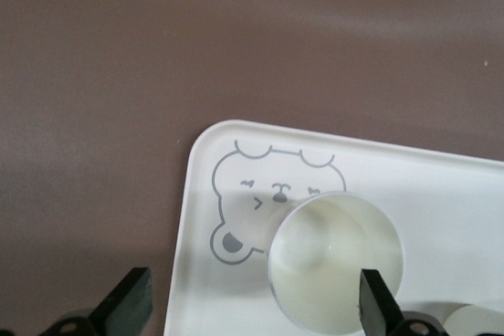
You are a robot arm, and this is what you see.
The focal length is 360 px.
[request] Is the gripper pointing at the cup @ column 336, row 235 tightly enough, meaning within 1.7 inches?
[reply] No
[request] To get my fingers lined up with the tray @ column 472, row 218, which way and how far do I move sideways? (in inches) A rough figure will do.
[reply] Right 7 inches
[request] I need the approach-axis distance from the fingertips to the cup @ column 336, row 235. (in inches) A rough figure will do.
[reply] 4 inches
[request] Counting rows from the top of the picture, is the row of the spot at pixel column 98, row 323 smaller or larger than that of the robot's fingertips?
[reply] Larger
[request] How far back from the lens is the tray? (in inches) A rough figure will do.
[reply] 12 inches
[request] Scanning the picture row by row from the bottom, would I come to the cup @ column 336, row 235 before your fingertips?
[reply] No
